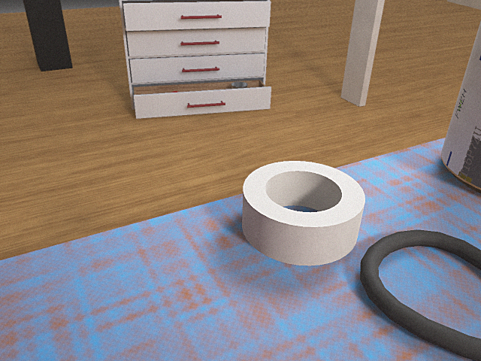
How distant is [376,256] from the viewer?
0.529ft

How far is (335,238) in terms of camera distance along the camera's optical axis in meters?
0.161

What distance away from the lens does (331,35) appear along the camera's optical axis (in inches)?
128.12

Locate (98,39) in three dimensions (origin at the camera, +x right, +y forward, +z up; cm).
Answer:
(-100.8, 299.4, 99.8)

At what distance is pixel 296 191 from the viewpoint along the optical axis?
197mm

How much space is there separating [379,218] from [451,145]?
0.066 metres

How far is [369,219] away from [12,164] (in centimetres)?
152.4

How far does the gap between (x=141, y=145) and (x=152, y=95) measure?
0.881 ft

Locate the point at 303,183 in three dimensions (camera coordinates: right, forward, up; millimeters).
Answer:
(29, 194, -1)

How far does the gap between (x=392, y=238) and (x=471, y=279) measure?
0.104 ft

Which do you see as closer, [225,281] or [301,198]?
[225,281]

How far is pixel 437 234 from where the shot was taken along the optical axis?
0.569ft

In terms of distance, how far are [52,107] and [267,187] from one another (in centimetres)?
195.3

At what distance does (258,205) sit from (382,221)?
63mm

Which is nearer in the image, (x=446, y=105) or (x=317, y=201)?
(x=317, y=201)

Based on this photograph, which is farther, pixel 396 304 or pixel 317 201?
pixel 317 201

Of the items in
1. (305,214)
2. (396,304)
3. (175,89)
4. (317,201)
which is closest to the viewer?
(396,304)

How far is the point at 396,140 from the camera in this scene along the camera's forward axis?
5.540ft

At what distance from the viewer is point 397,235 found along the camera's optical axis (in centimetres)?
17.3

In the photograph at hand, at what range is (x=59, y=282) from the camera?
0.155 m

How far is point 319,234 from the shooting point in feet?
0.518

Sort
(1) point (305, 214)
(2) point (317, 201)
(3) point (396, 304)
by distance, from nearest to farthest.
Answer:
1. (3) point (396, 304)
2. (1) point (305, 214)
3. (2) point (317, 201)

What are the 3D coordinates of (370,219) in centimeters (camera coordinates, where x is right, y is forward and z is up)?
(5.9, 19.2, -1.8)
